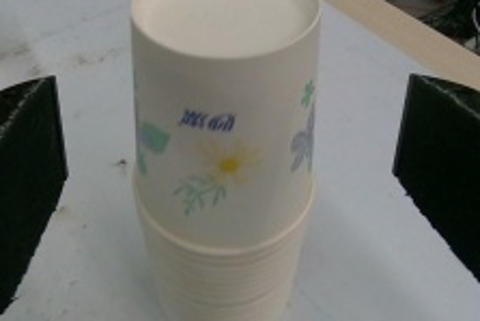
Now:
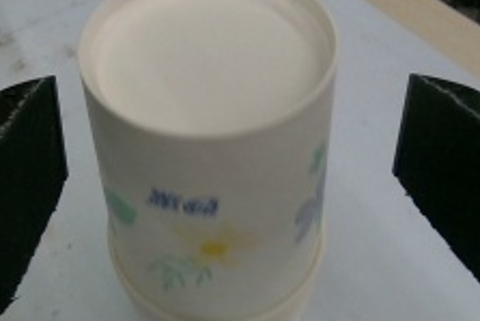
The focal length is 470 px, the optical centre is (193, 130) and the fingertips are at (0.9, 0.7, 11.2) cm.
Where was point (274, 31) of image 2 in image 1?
[273, 0]
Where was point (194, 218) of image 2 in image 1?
[216, 135]
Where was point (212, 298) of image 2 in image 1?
[225, 221]
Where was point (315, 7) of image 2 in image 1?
out of view
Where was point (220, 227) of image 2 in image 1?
[235, 143]
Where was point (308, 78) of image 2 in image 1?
[300, 26]
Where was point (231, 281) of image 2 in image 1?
[241, 201]
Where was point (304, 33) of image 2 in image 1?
[296, 1]
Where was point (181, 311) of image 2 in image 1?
[199, 237]
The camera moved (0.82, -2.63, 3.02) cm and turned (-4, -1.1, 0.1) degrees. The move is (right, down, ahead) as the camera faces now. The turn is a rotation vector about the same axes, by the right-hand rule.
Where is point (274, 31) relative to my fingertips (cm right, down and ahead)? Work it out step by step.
Same point in image 1: (273, 0)
Lens distortion: small
Without the rotation = (273, 0) rotated by (4, 1.1, -0.1) degrees = (284, -37)
Shift in y = -37 - 31 = -68 px
Pixels from centre = -37 - 130 = -167 px
Depth = (focal length * move down - pixels from centre * move ahead) / shift = (470 * (-2.63) - (-167) * 3.02) / (-68) = (-1236.1 - (-504.34)) / (-68) = -731.76 / (-68) = 10.8 cm
Right of the camera = (x - centre x) * depth / focal length = (274 - 193) * 10.8 / 470 = 1.9 cm
Down from the camera = (y - centre y) * depth / focal length = (31 - 130) * 10.8 / 470 = -2.3 cm
From the fingertips = (right, down, depth) - fingertips = (1.9, -2.3, 10.8) - (0.9, 0.7, 11.2) = (1.0, -3.0, -0.4) cm
Between the fingers? no
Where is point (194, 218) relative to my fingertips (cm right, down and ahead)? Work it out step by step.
Same point in image 1: (216, 135)
Lens distortion: small
Without the rotation = (216, 135) rotated by (4, 1.1, -0.1) degrees = (225, 102)
Shift in y = 102 - 218 = -116 px
Pixels from centre = 102 - 130 = -28 px
Depth = (focal length * move down - pixels from centre * move ahead) / shift = (470 * (-2.63) - (-28) * 3.02) / (-116) = (-1236.1 - (-84.56)) / (-116) = -1151.54 / (-116) = 9.9 cm
Right of the camera = (x - centre x) * depth / focal length = (194 - 193) * 9.9 / 470 = 0.0 cm
Down from the camera = (y - centre y) * depth / focal length = (218 - 130) * 9.9 / 470 = 1.9 cm
From the fingertips = (right, down, depth) - fingertips = (0.0, 1.9, 9.9) - (0.9, 0.7, 11.2) = (-0.9, 1.2, -1.3) cm
Between the fingers? yes
